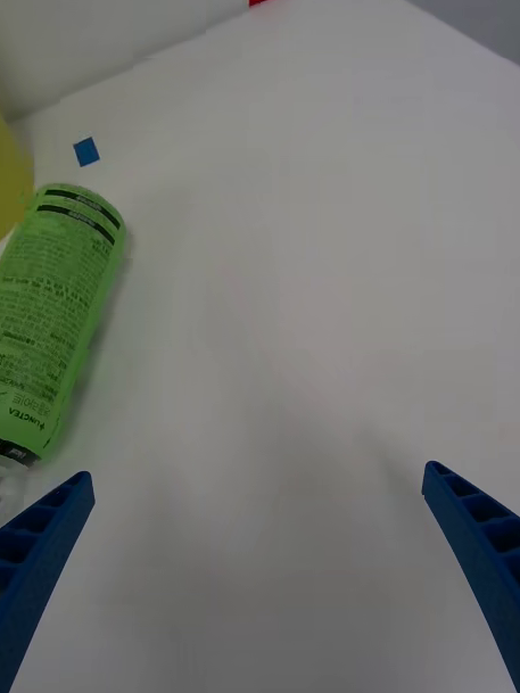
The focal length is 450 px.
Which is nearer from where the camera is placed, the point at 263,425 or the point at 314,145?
the point at 263,425

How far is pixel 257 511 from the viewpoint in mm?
219

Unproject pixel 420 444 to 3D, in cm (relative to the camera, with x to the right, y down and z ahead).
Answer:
(8.0, 4.9, 22.1)

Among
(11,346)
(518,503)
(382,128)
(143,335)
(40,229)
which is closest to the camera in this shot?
(518,503)

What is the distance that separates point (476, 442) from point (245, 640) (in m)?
0.141

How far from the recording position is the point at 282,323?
27.0 centimetres

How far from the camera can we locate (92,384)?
0.273 metres

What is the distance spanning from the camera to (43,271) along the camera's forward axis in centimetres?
24.4

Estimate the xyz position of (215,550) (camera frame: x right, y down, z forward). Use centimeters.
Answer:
(-2.1, 9.9, 21.4)

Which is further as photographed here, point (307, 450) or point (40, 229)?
point (40, 229)

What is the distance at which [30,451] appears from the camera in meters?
0.222

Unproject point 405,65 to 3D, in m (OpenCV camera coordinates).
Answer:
(0.123, -0.237, 0.375)

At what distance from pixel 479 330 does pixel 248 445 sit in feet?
0.464

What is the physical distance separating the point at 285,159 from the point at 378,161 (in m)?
0.070

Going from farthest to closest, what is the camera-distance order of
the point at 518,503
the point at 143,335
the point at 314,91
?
the point at 314,91 → the point at 143,335 → the point at 518,503

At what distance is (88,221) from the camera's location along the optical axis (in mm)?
268

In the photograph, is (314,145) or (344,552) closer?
(344,552)

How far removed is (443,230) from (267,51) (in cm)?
27.3

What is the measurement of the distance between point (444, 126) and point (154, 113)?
0.250m

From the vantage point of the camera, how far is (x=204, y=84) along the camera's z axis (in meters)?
0.414

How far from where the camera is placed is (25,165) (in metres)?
0.378

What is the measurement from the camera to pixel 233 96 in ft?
1.301

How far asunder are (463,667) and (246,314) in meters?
0.201
